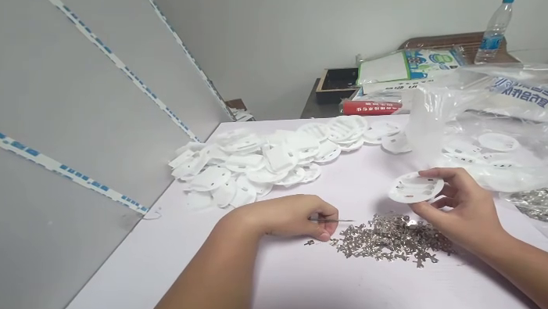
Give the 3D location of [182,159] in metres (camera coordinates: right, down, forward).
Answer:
(-0.166, 0.022, 0.542)

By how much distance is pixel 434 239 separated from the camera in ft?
0.87

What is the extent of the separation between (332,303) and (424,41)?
1320mm

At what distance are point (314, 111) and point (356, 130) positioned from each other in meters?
0.53

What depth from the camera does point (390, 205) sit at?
342 millimetres

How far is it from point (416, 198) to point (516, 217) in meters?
0.18

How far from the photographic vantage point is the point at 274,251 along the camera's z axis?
0.33 metres

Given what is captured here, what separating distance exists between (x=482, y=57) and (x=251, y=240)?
1158 millimetres

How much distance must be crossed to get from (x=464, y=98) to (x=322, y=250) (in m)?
0.43

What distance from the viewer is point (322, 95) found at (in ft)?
3.33

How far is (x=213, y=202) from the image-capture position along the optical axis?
45.5 centimetres

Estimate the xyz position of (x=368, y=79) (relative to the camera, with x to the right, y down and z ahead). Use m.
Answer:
(0.350, -0.358, 0.953)

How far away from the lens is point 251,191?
0.43 m

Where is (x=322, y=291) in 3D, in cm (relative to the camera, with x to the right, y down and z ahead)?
(5.1, 21.4, 25.0)

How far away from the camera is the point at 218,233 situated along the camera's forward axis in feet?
0.87

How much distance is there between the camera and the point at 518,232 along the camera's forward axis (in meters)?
0.24

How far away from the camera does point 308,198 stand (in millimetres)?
296
